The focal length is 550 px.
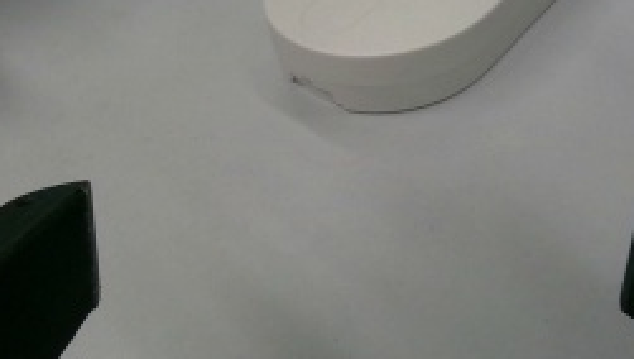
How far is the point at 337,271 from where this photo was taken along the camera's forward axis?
0.178 metres

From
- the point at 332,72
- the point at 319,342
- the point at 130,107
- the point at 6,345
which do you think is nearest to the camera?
the point at 6,345

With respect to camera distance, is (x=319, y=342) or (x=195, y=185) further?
(x=195, y=185)

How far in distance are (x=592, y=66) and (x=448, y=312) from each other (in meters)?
0.113

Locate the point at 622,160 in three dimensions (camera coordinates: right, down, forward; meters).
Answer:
(0.100, -0.006, 0.181)

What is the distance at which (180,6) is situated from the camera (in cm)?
28.8

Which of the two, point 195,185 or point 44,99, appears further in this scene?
point 44,99

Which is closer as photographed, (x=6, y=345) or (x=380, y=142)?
(x=6, y=345)

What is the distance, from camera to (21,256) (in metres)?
0.073

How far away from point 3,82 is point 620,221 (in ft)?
0.943

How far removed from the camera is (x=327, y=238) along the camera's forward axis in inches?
7.36

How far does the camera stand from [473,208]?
18.2 cm

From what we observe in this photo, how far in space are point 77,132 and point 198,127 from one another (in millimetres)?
61

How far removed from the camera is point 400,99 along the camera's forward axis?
0.206 metres

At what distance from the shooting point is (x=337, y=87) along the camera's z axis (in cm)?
20.8

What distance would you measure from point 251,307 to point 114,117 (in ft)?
0.395

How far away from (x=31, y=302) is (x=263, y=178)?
0.444 ft

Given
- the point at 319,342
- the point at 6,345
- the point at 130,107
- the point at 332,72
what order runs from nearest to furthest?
1. the point at 6,345
2. the point at 319,342
3. the point at 332,72
4. the point at 130,107

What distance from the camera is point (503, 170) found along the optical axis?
0.188 metres

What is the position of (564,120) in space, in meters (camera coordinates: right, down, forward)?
(0.087, -0.021, 0.195)

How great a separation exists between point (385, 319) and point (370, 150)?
0.065m

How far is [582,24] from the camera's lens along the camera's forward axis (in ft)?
0.726

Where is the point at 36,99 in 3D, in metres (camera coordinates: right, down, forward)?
(-0.139, -0.040, 0.266)
